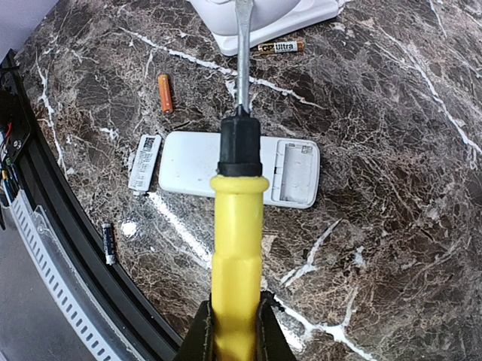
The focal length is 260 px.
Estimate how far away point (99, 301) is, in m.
0.236
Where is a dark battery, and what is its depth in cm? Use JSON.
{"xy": [110, 241], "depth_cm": 23.4}
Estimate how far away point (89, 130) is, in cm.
26.6
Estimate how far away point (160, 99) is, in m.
0.248
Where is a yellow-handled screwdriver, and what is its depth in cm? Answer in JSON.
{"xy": [237, 247], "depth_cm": 7.5}
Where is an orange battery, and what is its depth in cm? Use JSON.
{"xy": [165, 92], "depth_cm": 23.8}
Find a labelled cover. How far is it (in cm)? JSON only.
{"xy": [144, 162], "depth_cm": 23.7}
